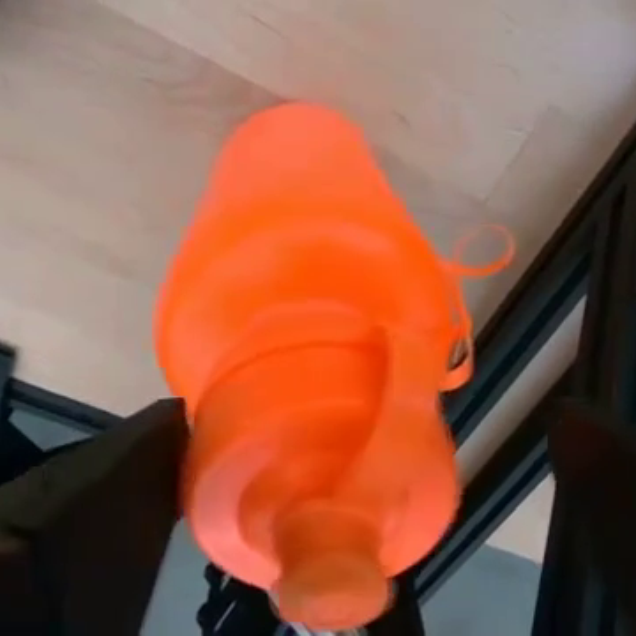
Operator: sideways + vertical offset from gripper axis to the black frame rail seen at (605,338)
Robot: right 9.5 cm, down 2.2 cm
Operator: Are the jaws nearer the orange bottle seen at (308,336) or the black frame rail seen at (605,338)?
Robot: orange bottle
